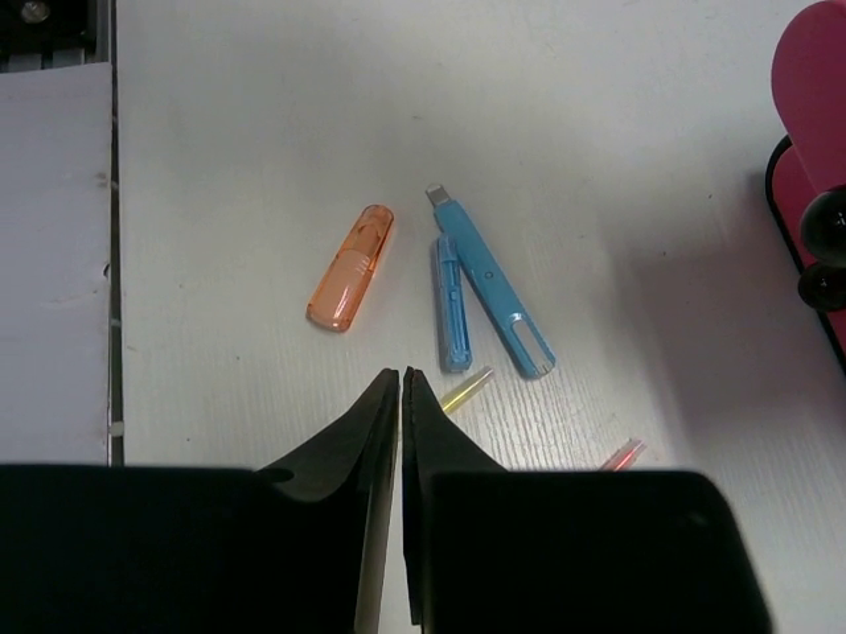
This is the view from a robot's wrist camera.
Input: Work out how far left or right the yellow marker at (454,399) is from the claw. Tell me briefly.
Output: Roughly 2.4cm to the right for the yellow marker at (454,399).
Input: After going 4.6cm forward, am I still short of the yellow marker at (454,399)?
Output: Yes
